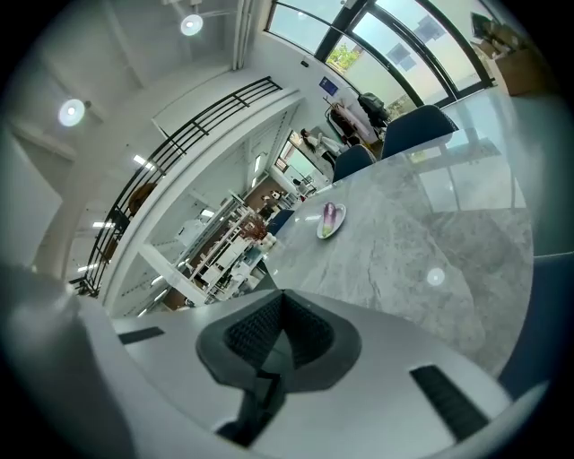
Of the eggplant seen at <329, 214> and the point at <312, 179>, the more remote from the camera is the point at <312, 179>.
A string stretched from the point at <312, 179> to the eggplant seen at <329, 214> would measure 16 ft.
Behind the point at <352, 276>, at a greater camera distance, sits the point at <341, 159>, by 2 ft.
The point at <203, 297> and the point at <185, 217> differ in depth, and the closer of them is the point at <203, 297>.
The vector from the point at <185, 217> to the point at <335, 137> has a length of 16 ft.
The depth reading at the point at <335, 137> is 11 ft.
